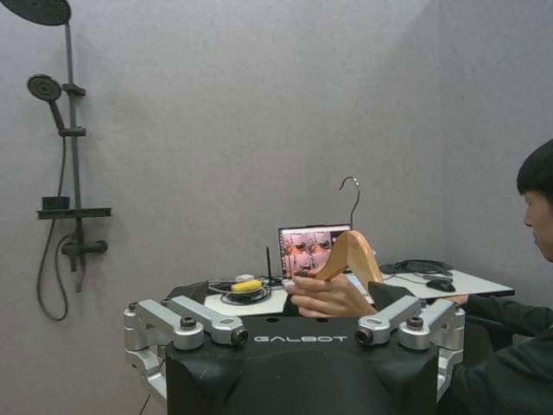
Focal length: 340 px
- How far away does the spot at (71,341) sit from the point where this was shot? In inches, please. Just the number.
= 61.7
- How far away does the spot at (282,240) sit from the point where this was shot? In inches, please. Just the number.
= 58.9
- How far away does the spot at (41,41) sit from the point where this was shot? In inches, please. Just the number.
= 59.7
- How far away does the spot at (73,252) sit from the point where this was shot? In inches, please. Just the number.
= 57.1
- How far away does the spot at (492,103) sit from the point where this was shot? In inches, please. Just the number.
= 56.3
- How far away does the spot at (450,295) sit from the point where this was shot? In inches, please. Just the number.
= 49.2
